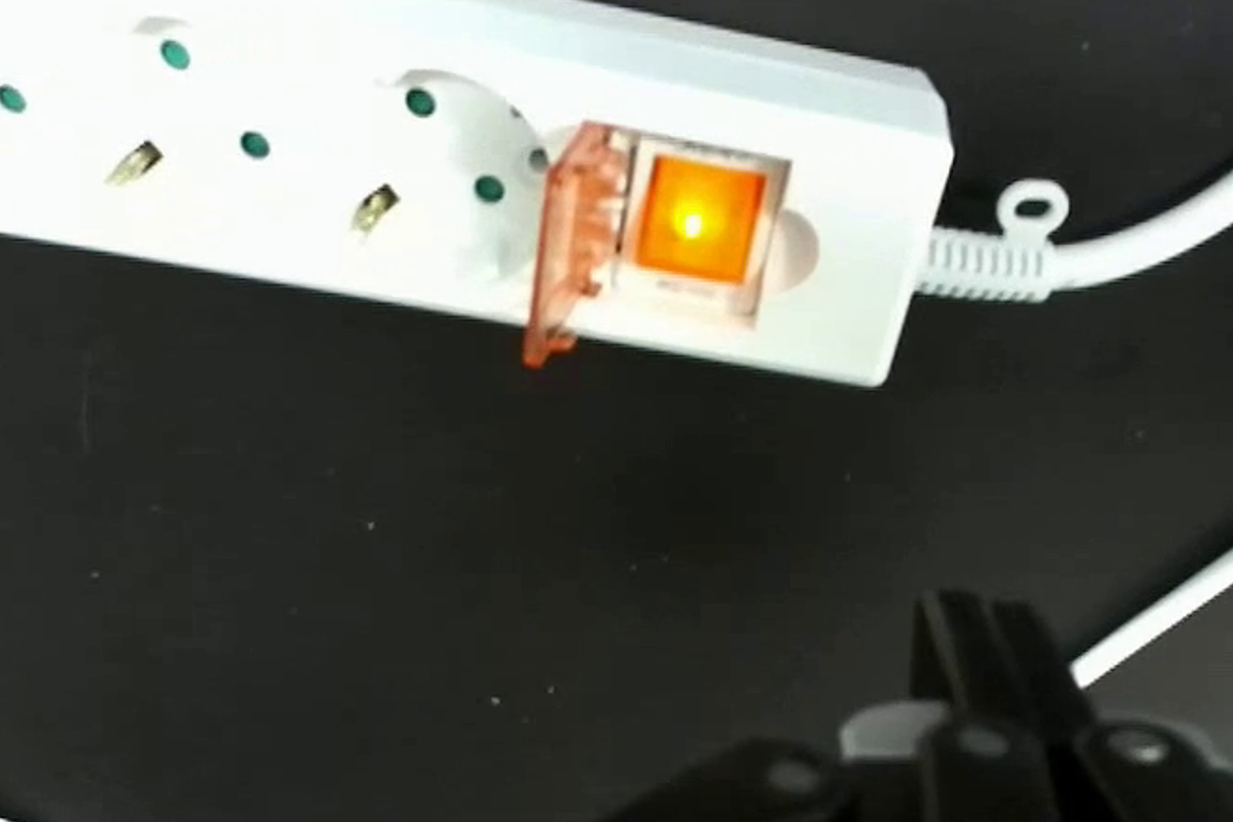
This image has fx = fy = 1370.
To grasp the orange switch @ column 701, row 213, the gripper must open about 0.02 m.
